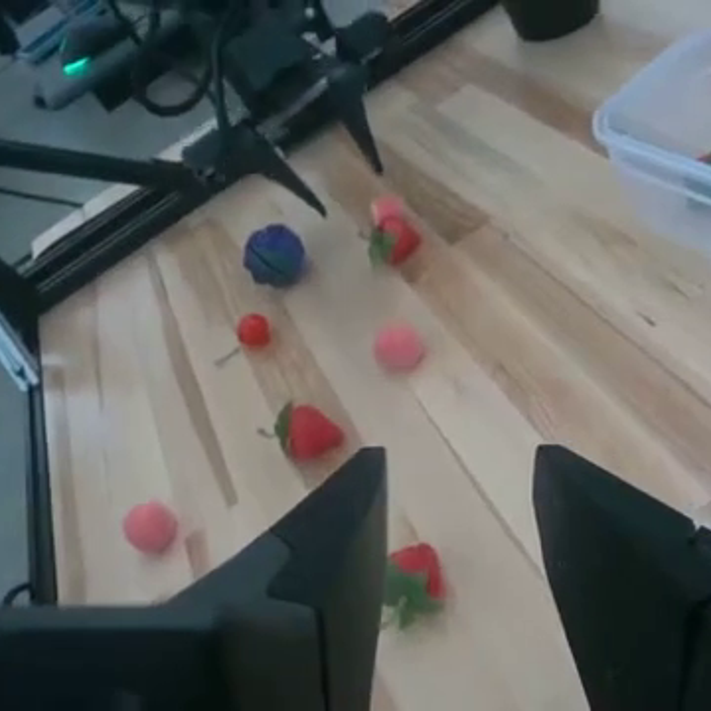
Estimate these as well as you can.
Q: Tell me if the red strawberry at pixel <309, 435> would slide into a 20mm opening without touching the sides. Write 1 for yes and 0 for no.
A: 0
